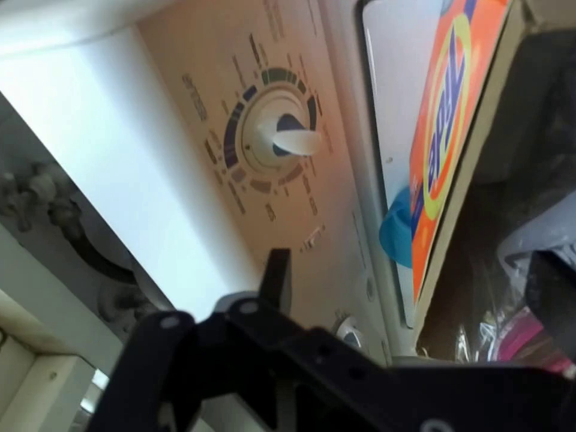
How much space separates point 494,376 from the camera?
8.9cm

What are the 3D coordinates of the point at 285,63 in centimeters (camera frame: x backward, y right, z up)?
(-30.5, -0.1, 10.5)

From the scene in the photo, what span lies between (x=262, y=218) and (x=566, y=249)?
20.9 cm

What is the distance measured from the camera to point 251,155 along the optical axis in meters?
0.309

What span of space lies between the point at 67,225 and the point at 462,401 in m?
0.470

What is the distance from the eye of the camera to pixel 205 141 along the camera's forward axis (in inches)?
10.62

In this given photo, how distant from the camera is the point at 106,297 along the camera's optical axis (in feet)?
1.777

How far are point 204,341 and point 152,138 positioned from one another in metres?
0.157

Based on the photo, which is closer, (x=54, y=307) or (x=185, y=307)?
(x=185, y=307)

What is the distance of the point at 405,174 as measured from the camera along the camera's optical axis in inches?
17.76

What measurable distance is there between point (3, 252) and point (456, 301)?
0.378m

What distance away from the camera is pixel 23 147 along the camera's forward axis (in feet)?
1.416

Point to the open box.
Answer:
(489, 172)

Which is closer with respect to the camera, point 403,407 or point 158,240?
point 403,407

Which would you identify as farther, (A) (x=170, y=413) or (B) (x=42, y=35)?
(B) (x=42, y=35)

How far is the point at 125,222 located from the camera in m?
0.293

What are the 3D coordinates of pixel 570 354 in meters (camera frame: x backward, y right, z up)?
(-0.125, 0.084, -0.041)

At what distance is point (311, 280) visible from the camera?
0.426 m
